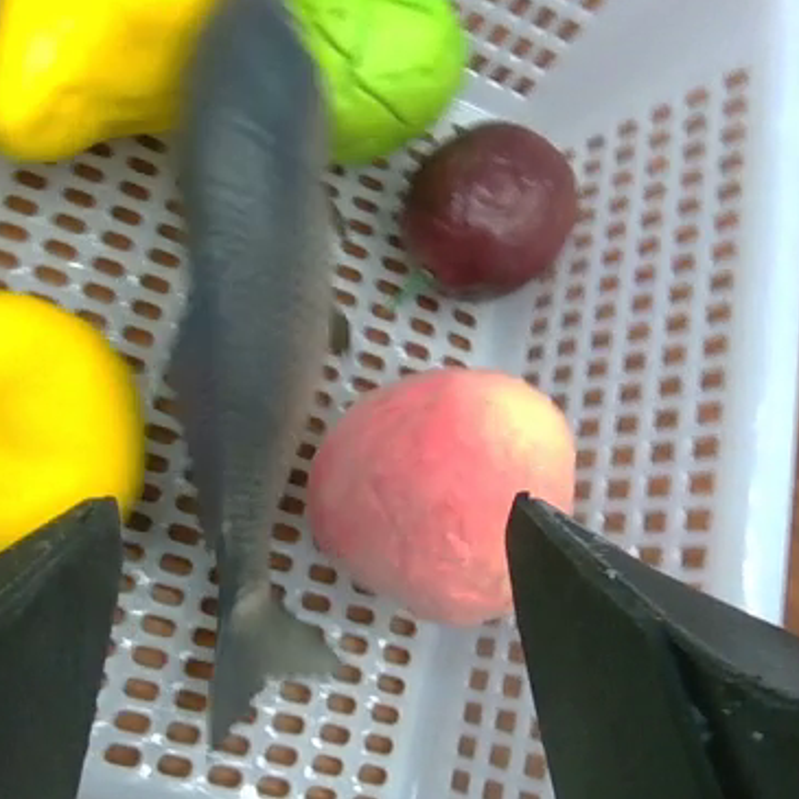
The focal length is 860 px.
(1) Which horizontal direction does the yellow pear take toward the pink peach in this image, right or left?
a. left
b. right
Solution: b
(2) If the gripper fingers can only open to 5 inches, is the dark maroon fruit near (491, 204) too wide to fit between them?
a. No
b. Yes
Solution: a
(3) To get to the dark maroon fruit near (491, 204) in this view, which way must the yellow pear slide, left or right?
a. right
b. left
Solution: a
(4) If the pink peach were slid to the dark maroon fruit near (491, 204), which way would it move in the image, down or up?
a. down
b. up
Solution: b
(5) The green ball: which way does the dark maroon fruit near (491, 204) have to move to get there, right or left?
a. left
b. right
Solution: a
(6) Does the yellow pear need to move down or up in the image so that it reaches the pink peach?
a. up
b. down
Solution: b
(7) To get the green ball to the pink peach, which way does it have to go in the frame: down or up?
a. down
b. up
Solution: a
